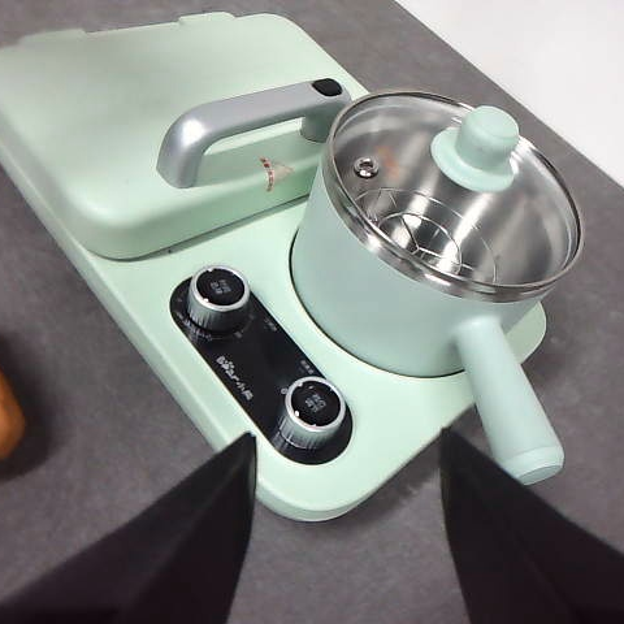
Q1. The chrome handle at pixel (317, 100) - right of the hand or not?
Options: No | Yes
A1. No

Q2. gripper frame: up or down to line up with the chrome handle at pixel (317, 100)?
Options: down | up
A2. up

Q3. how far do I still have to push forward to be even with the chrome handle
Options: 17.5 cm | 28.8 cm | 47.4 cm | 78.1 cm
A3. 28.8 cm

